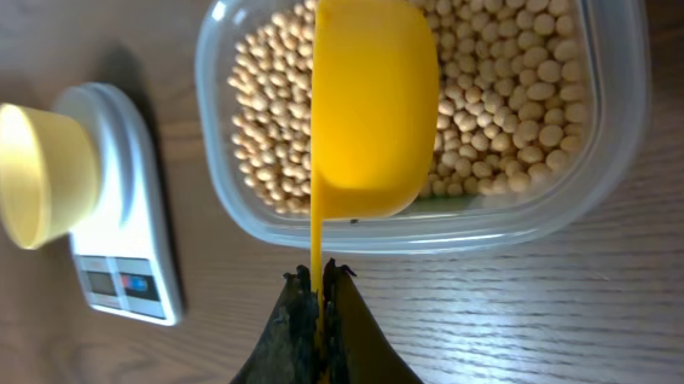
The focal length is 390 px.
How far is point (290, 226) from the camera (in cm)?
16.6
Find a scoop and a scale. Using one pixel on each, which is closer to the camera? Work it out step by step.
Scoop: at (375, 83), depth ≈ 9.3 cm
Scale: at (120, 240), depth ≈ 34.9 cm
Compare the depths: 9.3 < 34.9
Answer: scoop
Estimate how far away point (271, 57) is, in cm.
18.2
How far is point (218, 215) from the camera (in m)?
0.301
